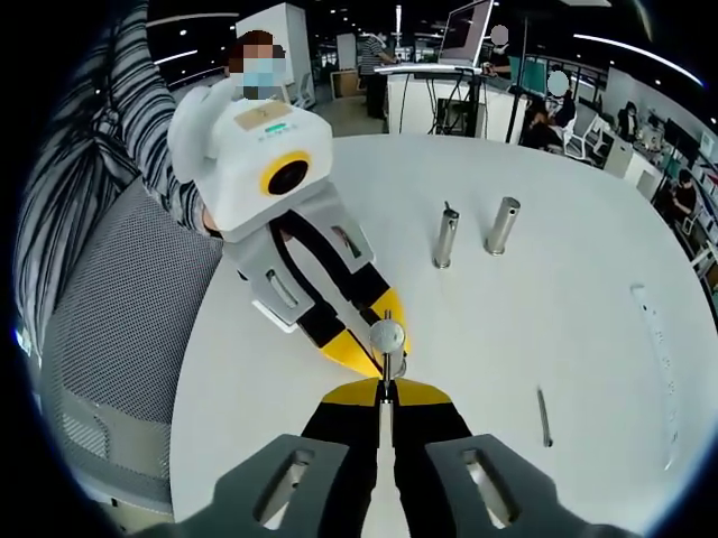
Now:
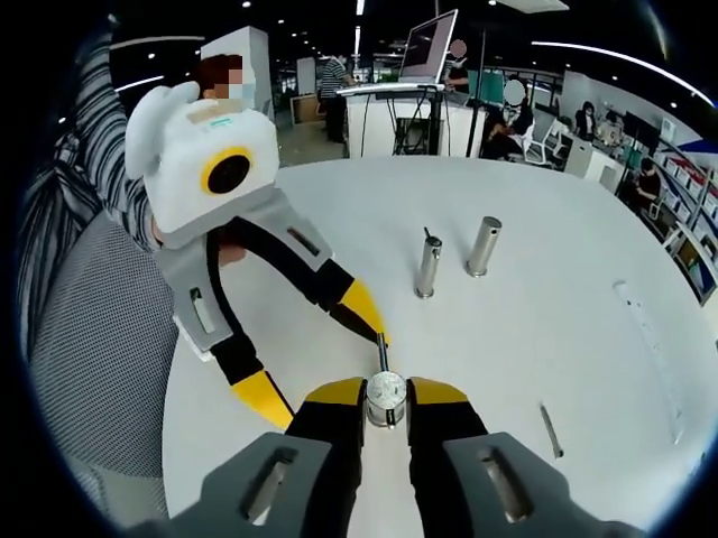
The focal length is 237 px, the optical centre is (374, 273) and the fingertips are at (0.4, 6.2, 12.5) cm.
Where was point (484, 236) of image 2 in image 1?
[503, 215]
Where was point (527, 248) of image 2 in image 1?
[547, 234]
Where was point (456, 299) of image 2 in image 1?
[470, 273]
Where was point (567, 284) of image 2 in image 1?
[580, 275]
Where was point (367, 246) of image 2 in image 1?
[393, 216]
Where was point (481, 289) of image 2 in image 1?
[496, 267]
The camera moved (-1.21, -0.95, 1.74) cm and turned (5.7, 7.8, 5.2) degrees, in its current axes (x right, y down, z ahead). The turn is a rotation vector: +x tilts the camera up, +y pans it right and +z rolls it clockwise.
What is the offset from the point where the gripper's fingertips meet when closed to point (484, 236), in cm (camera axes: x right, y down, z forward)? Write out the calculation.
In image 1: (503, 215)
Lens distortion: too large to triangulate
Depth by eye ≈ 20.1 cm
Right of the camera ≈ 10.3 cm
Down from the camera ≈ -3.4 cm
Offset = (right, down, depth) - fingertips = (10.3, -3.4, 20.1) - (0.4, 6.2, 12.5) = (9.9, -9.6, 7.6) cm
Between the fingers? no
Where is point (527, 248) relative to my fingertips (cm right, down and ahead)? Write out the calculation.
In image 1: (547, 234)
Lens distortion: too large to triangulate
Depth by eye ≈ 26.9 cm
Right of the camera ≈ 20.7 cm
Down from the camera ≈ -3.3 cm
Offset = (right, down, depth) - fingertips = (20.7, -3.3, 26.9) - (0.4, 6.2, 12.5) = (20.3, -9.5, 14.4) cm
Between the fingers? no
